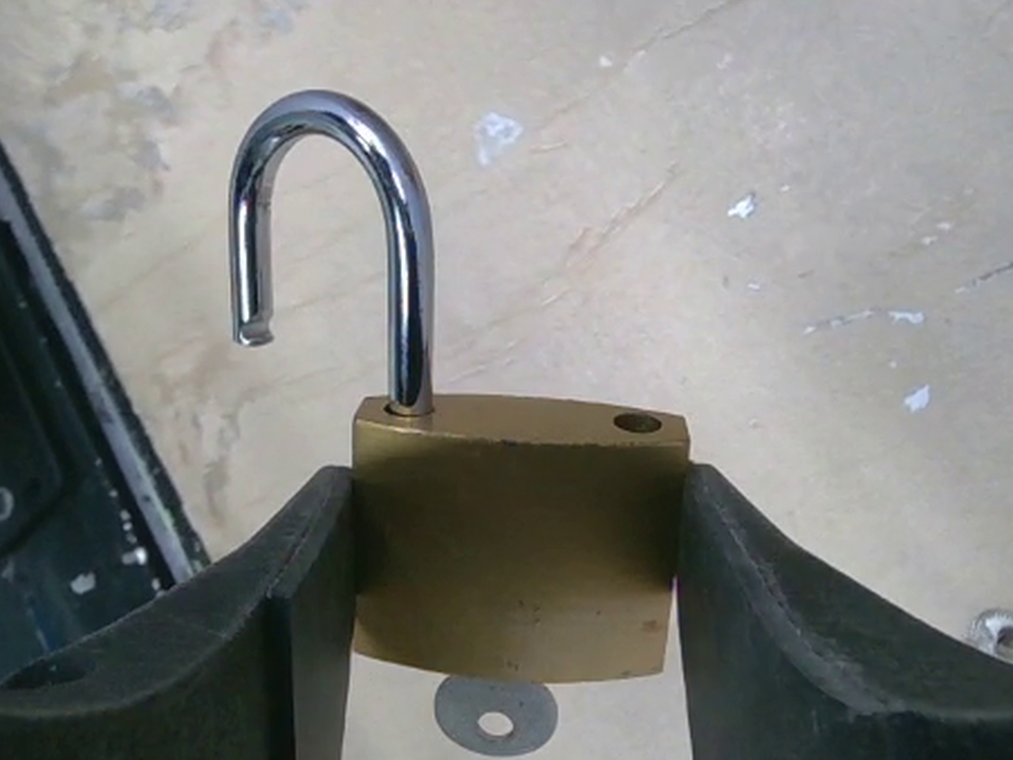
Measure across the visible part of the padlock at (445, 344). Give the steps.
True span ≈ 9.1 cm
Opposite edges: (349, 99), (576, 679)
Span in the image = sqrt((576 - 349)^2 + (679 - 99)^2) = 623 px
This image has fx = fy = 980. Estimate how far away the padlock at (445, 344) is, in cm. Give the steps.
Distance = focal length * true span / span in the image = 980 * 9.1 / 623 = 14.3 cm
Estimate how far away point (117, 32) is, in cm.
39.3
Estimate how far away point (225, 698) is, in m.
0.073
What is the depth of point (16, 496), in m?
0.387
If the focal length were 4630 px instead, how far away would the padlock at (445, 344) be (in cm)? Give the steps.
Distance = focal length * true span / span in the image = 4630 * 9.1 / 623 = 67.6 cm
